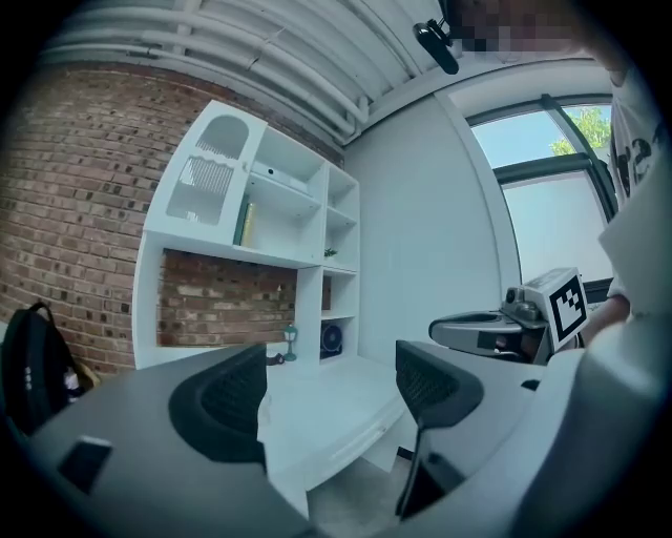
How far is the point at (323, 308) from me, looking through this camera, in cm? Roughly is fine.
111 cm.
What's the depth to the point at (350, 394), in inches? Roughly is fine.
21 in.
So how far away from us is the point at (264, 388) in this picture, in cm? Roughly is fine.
7 cm.
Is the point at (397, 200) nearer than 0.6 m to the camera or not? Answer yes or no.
No.
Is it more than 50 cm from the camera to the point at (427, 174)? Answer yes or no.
Yes.
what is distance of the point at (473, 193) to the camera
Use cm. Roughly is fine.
70 cm.
